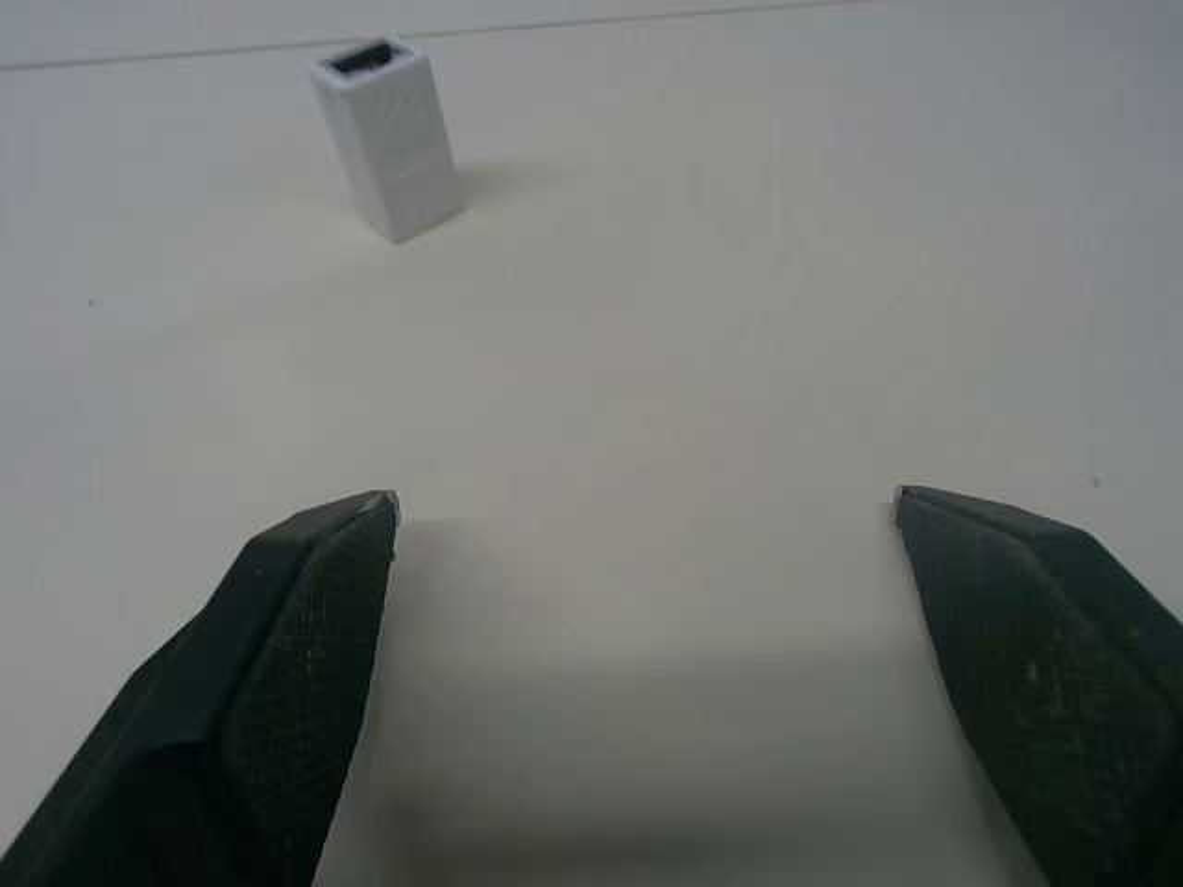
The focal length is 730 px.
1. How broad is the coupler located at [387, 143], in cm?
Around 2.2 cm, I'd say.
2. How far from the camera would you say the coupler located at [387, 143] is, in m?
Around 0.141 m.
